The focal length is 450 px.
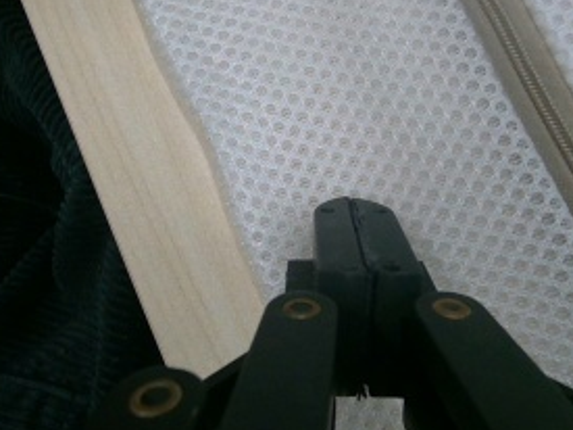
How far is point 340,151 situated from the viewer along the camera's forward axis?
113 mm

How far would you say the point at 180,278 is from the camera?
0.118 metres

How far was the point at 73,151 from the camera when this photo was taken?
0.448ft

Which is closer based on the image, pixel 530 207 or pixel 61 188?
pixel 530 207

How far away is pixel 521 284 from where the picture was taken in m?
0.101

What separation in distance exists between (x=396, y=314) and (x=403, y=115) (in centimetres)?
5.7

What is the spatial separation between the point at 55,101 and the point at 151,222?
0.168 feet

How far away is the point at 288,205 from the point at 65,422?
4.00 inches

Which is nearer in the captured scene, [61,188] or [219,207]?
[219,207]

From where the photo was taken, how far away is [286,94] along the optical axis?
11.6cm

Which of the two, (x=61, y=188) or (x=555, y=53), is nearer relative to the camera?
(x=555, y=53)

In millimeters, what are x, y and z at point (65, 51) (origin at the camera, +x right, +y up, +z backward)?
(-62, 46, -130)

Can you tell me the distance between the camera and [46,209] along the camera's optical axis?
16.7cm

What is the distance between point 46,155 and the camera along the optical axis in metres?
0.170

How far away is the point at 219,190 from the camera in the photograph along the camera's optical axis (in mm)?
119

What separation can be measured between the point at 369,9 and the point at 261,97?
0.036m

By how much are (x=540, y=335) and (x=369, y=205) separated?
0.044m

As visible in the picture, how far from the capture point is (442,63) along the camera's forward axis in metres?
0.110

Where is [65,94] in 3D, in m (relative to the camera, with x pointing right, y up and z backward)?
(-0.062, 0.034, -0.129)

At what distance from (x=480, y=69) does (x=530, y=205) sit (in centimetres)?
3.5

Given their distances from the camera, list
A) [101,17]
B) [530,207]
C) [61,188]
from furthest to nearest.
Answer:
[61,188] > [101,17] > [530,207]

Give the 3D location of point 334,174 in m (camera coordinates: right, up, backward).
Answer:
(0.012, 0.010, -0.113)

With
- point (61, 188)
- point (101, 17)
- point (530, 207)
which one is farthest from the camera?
point (61, 188)
